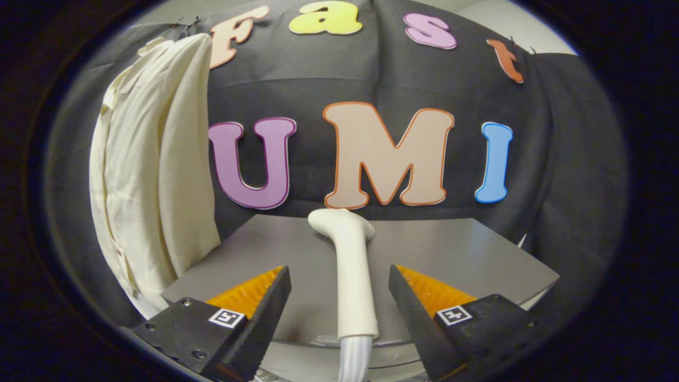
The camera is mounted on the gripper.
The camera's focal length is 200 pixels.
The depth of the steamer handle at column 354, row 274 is 0.184 metres.
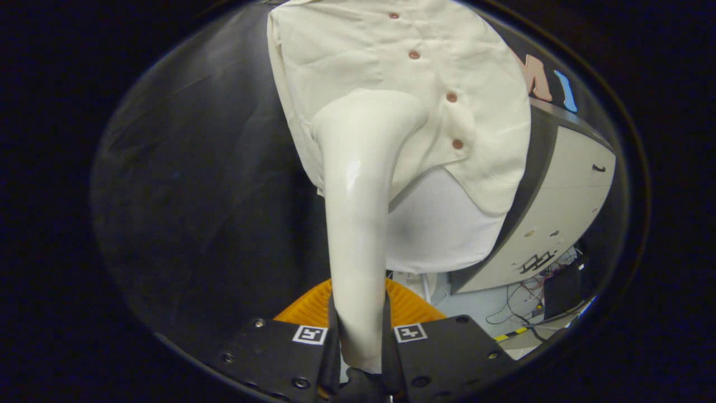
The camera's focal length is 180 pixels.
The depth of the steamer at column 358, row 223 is 0.091 metres.
